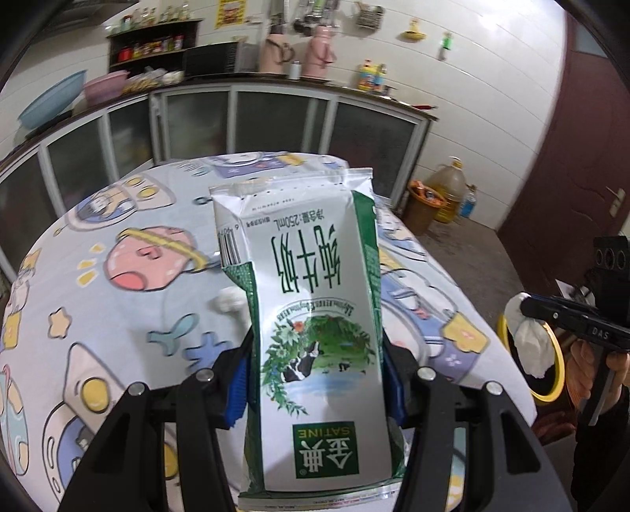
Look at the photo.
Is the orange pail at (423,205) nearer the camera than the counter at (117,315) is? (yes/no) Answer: No.
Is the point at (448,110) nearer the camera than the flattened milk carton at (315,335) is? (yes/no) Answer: No.
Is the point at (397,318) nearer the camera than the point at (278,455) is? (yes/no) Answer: No.
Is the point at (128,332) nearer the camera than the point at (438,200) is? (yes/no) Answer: Yes.
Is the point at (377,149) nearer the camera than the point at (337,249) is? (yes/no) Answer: No.
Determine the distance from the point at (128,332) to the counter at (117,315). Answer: 3.5 centimeters.
